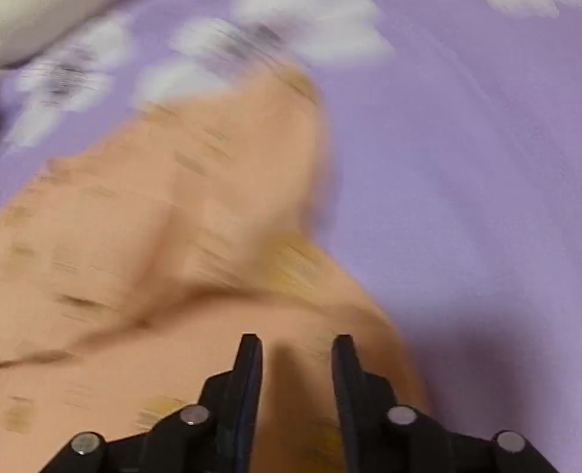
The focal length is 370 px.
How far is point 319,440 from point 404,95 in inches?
8.62

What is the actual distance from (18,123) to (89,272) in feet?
1.545

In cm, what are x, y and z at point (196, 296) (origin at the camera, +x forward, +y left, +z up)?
(18.5, 4.9, -3.1)

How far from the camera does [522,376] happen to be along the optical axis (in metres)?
0.125

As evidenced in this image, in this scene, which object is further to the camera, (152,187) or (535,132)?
(152,187)

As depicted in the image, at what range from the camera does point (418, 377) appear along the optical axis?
0.137 m

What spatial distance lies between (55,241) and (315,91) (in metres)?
0.230

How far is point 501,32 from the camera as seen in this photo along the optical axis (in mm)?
259

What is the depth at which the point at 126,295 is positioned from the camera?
19.6cm

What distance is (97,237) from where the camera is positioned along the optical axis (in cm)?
23.3

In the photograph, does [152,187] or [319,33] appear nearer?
[152,187]

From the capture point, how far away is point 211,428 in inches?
2.99

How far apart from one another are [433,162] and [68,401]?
25.6 cm

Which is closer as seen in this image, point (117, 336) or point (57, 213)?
point (117, 336)

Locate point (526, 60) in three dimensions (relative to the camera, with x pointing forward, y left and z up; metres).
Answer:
(0.232, -0.192, 0.149)

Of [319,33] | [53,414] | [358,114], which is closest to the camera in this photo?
[53,414]

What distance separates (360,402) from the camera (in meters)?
0.085

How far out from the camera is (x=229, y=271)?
0.182 m

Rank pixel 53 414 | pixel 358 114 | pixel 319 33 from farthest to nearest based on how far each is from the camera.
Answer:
pixel 319 33, pixel 358 114, pixel 53 414

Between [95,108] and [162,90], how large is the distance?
0.358ft

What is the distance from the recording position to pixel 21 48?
43.1 centimetres

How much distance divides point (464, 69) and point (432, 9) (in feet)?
0.402

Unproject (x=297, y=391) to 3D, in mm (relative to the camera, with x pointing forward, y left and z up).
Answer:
(146, -3, -65)
